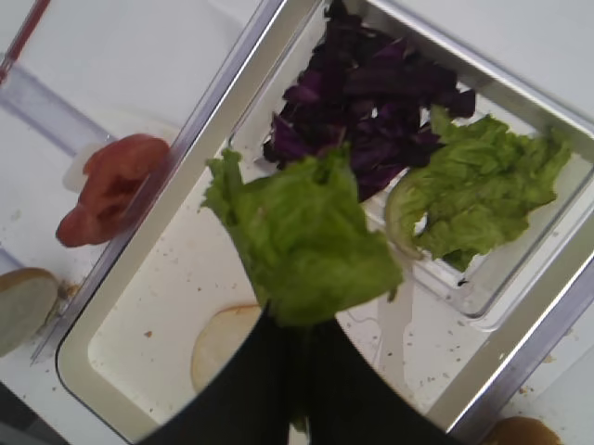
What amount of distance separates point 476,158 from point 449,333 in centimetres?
12.2

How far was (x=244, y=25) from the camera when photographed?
34.0 cm

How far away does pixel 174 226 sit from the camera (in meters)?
0.354

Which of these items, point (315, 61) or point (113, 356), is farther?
point (113, 356)

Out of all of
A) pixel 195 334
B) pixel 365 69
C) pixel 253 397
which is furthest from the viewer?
pixel 195 334

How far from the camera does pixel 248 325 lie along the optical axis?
1.084 ft

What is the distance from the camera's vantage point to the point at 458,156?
0.291m

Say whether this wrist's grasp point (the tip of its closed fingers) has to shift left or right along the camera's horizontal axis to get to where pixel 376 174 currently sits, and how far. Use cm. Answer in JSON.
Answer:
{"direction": "right", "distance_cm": 5.3}

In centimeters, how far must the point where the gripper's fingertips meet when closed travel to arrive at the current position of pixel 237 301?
23.4

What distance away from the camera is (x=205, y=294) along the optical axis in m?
0.350

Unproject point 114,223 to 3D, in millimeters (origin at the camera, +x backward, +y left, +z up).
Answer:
(-334, 136, -11)

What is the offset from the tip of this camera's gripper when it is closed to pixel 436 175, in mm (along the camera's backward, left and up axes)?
(-179, -90, 55)

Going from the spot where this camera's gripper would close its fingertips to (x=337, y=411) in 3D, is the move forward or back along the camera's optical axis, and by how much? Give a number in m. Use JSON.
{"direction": "back", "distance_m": 0.048}

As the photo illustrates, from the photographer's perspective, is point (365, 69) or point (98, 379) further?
point (98, 379)

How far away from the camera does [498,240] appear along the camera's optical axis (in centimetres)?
29.0

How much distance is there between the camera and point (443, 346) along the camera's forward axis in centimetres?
31.7

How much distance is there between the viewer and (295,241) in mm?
95

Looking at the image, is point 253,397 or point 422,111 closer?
point 253,397

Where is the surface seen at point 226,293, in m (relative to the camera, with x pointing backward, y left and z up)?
(-0.347, 0.056, -0.065)

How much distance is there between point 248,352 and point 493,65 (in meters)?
0.266

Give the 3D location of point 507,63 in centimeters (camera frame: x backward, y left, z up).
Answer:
(-30.5, -13.8, 9.7)

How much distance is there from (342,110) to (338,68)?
0.028 meters

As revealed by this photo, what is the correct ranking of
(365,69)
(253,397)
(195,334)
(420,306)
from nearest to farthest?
(253,397)
(365,69)
(420,306)
(195,334)

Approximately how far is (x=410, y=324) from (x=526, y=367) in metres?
0.080

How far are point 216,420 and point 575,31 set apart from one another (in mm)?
332

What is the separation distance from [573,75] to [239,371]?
309 millimetres

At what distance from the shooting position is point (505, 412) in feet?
1.026
